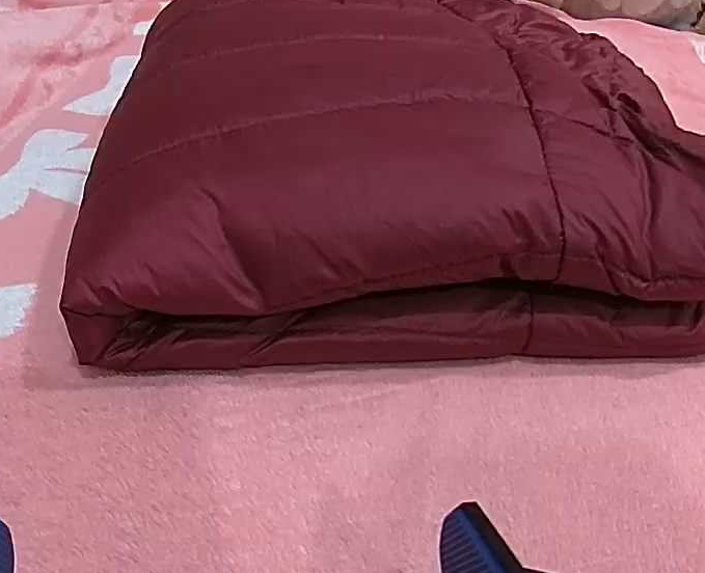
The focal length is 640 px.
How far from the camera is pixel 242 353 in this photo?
20.0 cm

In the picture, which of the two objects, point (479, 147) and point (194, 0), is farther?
point (194, 0)

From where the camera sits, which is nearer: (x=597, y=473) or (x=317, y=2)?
(x=597, y=473)

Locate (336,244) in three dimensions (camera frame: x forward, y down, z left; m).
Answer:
(0.186, -0.012, 0.004)

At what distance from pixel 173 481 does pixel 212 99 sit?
0.134 m

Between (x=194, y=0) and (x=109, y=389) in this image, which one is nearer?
(x=109, y=389)

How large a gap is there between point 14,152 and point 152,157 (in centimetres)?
21.5

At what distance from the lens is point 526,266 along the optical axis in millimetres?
194

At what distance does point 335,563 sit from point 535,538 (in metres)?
0.055

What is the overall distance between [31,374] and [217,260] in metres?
0.080

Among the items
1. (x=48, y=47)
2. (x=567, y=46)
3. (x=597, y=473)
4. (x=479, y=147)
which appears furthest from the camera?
(x=48, y=47)

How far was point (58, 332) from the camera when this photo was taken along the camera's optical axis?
21.8 cm

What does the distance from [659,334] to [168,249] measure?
6.64 inches

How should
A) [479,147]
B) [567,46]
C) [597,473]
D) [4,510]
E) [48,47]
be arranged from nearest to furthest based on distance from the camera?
[4,510] → [597,473] → [479,147] → [567,46] → [48,47]

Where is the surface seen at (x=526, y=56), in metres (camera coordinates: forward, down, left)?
(0.259, -0.099, -0.079)

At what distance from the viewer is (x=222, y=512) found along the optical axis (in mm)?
160

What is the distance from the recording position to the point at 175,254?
18.5 cm

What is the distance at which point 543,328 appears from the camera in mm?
208

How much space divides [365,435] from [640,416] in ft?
0.308

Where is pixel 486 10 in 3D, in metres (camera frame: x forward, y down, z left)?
(0.324, -0.150, -0.079)

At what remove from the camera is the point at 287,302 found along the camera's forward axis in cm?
19.1

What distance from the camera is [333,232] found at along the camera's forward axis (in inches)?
7.34

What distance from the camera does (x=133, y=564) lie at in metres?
0.144
